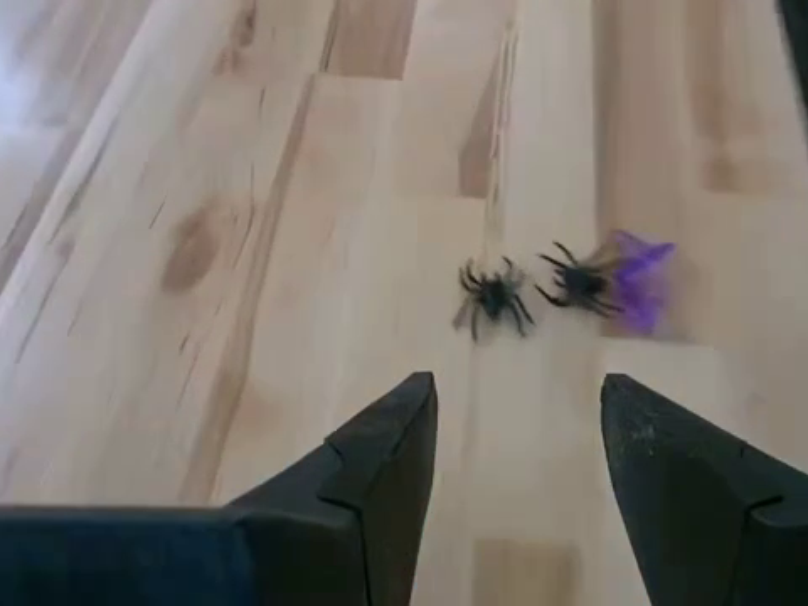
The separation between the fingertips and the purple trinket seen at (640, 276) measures 11.6 cm.
